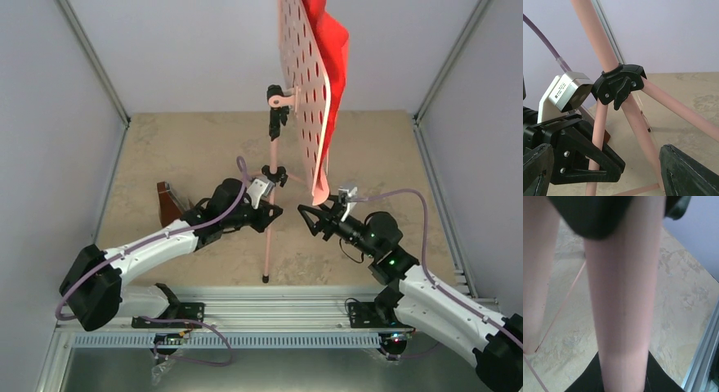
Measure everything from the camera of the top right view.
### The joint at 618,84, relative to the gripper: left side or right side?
Right

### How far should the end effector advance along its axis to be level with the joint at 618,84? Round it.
~9 cm

